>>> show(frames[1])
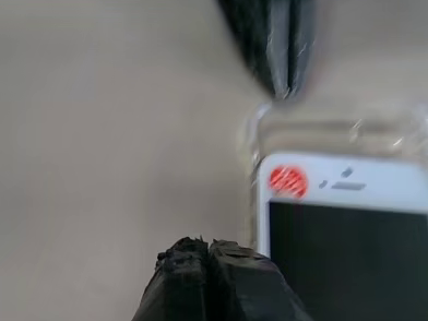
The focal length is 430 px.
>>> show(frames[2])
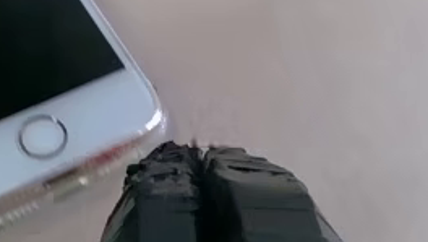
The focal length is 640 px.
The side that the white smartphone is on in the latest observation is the left.
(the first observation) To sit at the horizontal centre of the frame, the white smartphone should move left.
